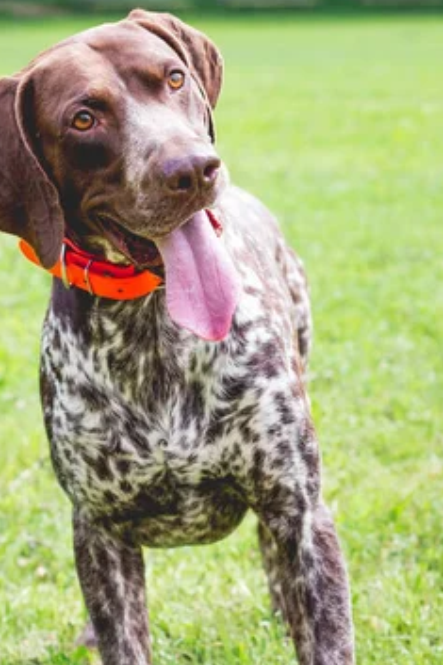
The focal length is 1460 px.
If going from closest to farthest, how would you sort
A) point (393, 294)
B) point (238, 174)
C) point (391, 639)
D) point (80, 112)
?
point (80, 112)
point (391, 639)
point (393, 294)
point (238, 174)

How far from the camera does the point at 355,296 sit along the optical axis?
8.39 meters

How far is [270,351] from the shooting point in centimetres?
360

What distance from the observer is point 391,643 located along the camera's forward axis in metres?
4.20

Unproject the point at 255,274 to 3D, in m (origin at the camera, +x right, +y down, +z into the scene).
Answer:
(0.09, -0.15, 3.83)

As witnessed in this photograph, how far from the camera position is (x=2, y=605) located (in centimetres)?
458

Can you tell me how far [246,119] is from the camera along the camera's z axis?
56.4 feet

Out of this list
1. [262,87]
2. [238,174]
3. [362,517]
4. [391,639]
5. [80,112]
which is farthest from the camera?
[262,87]

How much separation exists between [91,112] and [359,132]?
1279 cm

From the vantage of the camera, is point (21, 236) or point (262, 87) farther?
point (262, 87)

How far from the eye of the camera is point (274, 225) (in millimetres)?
4581

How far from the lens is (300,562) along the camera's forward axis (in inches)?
140

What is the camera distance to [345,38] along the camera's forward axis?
1365 inches

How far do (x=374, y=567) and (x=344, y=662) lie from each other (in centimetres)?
130

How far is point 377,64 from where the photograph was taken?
25899 mm

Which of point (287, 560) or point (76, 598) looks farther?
point (76, 598)

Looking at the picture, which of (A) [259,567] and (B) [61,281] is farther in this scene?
(A) [259,567]

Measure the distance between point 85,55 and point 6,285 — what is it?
560 centimetres

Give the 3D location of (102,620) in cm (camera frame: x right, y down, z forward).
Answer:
(-31, 74, 373)

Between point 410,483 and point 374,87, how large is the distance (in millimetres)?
16244

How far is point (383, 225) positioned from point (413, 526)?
5.65m

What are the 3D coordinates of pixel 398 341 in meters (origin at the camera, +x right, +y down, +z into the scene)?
(0.90, 0.05, 7.40)

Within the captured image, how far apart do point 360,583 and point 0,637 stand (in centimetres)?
115
